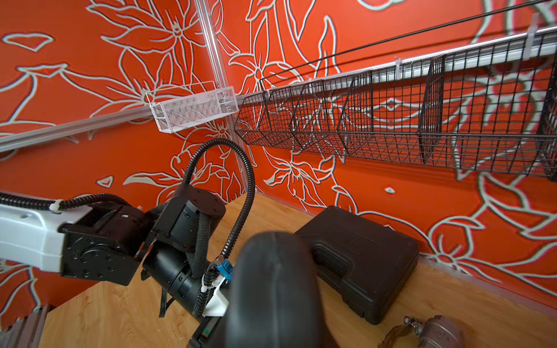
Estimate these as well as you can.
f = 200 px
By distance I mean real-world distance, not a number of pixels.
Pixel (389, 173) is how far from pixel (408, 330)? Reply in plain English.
It comes to 28.6 cm.
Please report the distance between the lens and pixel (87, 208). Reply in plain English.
The camera is 24.9 cm from pixel (87, 208).
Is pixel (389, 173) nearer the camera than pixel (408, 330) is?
Nope.
